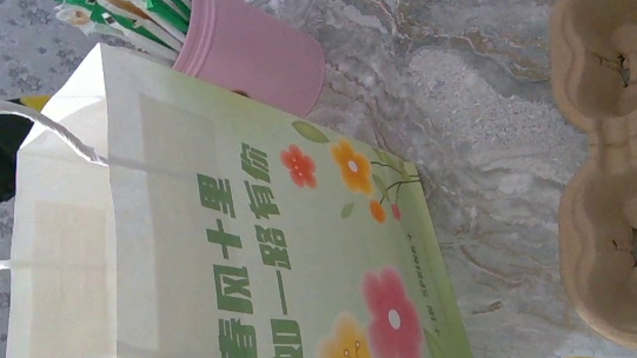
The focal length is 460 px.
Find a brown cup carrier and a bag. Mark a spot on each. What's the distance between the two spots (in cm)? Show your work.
Brown cup carrier: pixel (625, 22), depth ≈ 27.5 cm
Bag: pixel (249, 262), depth ≈ 20.7 cm
Gap in the image plane ≈ 25.6 cm
Depth gap = 27.5 - 20.7 = 6.8 cm
Distance = √(gap in the image plane² + depth gap²) = √(25.6² + 6.8²) = 26.5 cm
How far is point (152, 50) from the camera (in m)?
0.359
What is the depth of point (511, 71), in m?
0.342
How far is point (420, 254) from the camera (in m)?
0.341
